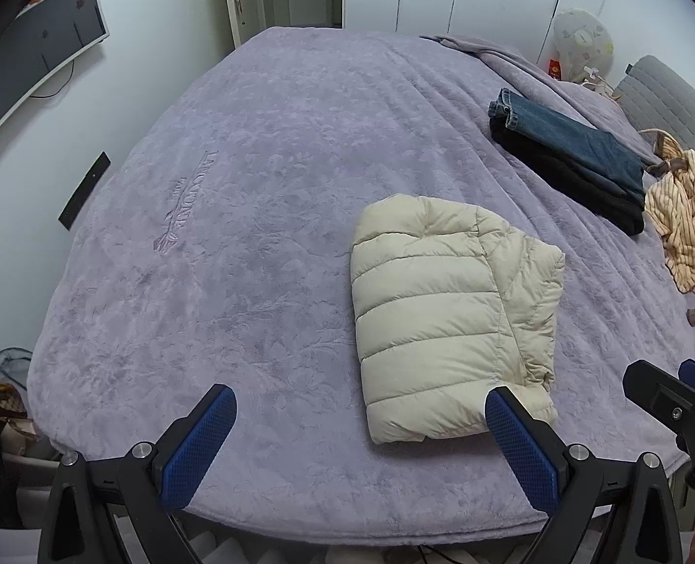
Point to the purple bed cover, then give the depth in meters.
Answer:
(240, 242), 0.398 meters

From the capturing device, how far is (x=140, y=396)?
0.29 metres

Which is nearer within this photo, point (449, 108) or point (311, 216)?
point (311, 216)

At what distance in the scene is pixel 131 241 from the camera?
0.40m

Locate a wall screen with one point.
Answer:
(37, 49)

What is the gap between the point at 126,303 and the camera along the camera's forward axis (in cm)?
34.9

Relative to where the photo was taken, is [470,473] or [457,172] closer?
[470,473]

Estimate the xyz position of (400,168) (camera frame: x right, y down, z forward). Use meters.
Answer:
(0.090, -0.197, 0.482)

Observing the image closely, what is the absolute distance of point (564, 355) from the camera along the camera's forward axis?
31.8cm

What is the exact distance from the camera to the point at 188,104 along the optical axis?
62.7 centimetres

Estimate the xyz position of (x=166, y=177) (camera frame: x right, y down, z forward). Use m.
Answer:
(-0.346, -0.203, 0.468)

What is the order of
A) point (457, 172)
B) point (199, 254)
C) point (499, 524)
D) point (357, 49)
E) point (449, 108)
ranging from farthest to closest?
point (357, 49) → point (449, 108) → point (457, 172) → point (199, 254) → point (499, 524)

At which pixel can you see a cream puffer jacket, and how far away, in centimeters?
(448, 315), 27.0 centimeters

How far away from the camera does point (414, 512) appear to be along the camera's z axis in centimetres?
22.5

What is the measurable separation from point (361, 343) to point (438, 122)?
1.685ft

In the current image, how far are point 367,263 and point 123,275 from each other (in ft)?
1.23

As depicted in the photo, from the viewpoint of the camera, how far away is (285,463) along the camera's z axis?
253mm

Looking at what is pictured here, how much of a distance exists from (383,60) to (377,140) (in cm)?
52.2

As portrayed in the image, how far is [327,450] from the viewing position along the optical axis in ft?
0.85

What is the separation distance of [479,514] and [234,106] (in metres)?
0.89
